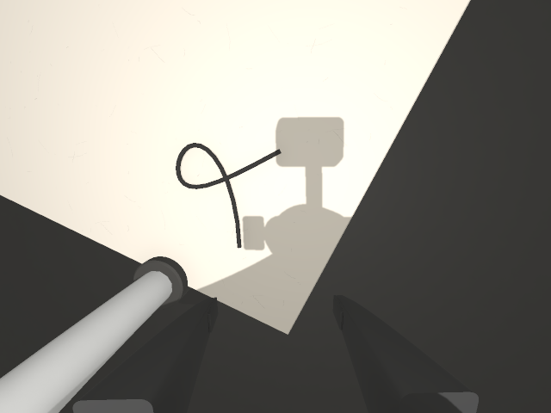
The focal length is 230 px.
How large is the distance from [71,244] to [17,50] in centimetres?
115.7

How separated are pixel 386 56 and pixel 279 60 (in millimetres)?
144

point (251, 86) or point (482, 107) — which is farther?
point (482, 107)

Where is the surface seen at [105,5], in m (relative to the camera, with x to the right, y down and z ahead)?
(-0.250, -0.295, 0.337)

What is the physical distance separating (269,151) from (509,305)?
4.347ft

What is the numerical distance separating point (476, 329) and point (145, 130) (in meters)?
1.470

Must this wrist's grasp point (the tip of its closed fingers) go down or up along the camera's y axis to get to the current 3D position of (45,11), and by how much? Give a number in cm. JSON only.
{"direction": "up", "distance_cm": 35.5}

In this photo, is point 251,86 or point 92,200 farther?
point 92,200

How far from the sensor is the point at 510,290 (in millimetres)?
991

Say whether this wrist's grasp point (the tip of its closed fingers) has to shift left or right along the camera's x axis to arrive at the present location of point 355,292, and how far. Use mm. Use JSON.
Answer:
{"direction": "right", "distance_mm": 376}

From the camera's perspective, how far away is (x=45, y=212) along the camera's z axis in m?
0.411

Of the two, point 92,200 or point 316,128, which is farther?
point 92,200

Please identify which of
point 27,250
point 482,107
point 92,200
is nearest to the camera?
point 92,200

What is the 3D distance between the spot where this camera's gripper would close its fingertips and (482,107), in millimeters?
1175

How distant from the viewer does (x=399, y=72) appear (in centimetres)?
30.9

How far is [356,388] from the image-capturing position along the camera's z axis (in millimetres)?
1161

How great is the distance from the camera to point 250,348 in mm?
1190

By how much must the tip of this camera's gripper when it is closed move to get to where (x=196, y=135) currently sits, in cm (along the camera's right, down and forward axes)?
(-12.2, -16.9, 21.7)

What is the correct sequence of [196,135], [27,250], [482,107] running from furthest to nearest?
[27,250] > [482,107] > [196,135]

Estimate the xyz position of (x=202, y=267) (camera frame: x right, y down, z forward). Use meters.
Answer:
(-0.125, 0.104, 0.394)

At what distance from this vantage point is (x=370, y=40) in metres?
0.306

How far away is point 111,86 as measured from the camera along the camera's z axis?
357mm

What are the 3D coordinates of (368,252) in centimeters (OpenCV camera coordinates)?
(41.6, 20.7, 103.2)

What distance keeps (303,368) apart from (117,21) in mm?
1437

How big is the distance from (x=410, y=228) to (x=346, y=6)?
0.919m

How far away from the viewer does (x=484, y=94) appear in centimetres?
87.4

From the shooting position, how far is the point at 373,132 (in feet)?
1.070
